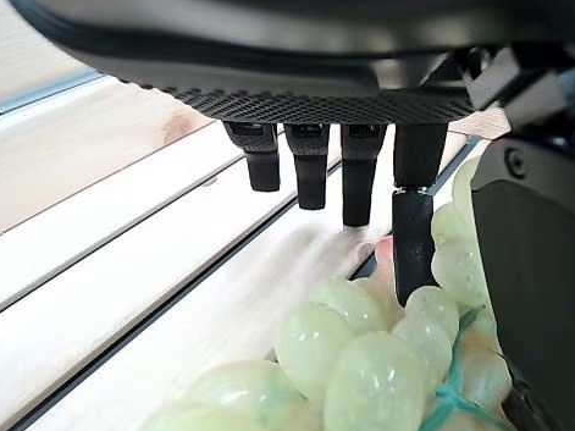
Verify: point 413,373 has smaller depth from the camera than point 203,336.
Yes

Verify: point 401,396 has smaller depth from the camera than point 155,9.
No

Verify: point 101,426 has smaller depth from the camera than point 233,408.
No

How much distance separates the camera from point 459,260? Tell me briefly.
Maybe 11.1 cm.

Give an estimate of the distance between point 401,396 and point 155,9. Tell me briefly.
Roughly 8.3 cm in a straight line.

